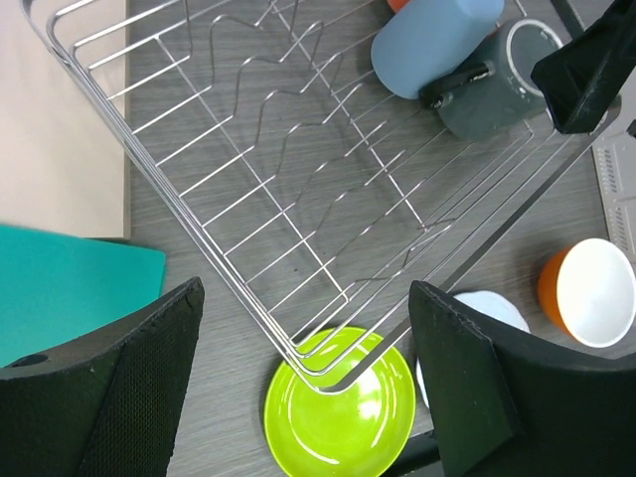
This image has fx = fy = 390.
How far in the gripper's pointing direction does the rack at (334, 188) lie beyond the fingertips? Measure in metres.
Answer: Looks like 0.21 metres.
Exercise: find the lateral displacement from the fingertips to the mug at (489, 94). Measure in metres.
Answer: 0.16 metres to the right, approximately.
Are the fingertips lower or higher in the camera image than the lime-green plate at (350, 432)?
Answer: In the camera image, the fingertips appear higher than the lime-green plate at (350, 432).
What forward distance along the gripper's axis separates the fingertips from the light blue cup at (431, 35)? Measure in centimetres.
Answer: That'd be 25 centimetres.
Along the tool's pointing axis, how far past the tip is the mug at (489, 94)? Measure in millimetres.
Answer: The mug at (489, 94) is 237 millimetres ahead.
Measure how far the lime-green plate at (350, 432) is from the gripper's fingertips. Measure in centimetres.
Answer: Something like 28 centimetres.
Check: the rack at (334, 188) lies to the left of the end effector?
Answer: No
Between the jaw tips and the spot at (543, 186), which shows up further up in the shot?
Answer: The spot at (543, 186) is further up in the shot.
